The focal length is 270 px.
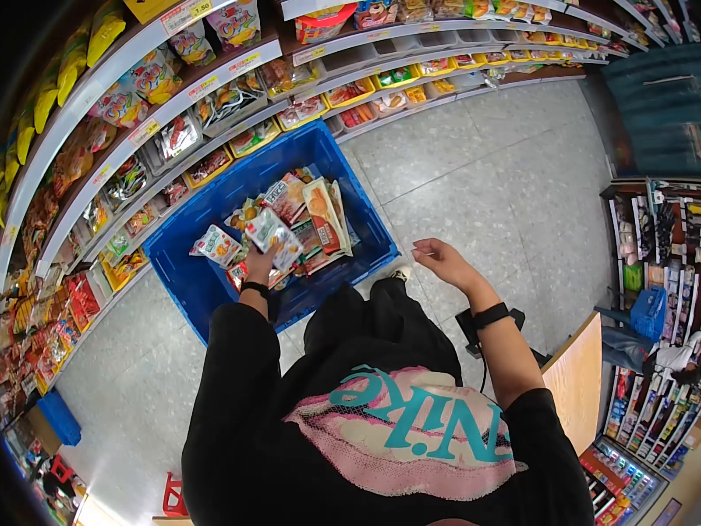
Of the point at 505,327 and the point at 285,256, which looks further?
the point at 285,256

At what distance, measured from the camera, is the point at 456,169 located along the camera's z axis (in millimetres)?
1371

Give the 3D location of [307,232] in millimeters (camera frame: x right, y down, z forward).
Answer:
(-132, -93, 818)

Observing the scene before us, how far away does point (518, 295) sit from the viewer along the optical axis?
157.3cm

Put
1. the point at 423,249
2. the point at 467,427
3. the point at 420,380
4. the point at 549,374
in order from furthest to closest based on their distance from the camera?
1. the point at 549,374
2. the point at 423,249
3. the point at 420,380
4. the point at 467,427

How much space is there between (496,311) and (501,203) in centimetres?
133.3

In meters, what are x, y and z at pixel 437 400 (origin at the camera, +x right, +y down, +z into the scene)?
(0.096, 0.157, 0.267)

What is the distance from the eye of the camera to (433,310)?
4.949 feet

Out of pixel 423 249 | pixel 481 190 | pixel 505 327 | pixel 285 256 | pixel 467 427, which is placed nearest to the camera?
pixel 467 427

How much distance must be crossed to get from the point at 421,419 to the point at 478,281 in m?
0.268

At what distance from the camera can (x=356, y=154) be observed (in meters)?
1.330

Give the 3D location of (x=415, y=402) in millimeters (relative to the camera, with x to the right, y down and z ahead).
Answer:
(69, 154, 261)

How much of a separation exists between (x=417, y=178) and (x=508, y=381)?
123.3 centimetres

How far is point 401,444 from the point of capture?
21.1 cm

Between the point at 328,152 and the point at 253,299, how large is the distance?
41.5cm

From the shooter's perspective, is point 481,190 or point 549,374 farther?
point 481,190

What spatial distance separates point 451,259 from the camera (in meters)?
0.459

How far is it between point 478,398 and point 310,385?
0.203 metres

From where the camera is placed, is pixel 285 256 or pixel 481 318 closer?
pixel 481 318

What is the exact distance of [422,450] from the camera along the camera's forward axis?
206 mm

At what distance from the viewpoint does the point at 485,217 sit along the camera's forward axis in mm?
1446

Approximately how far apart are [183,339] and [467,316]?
5.016ft

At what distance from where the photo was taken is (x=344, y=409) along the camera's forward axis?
0.776 feet
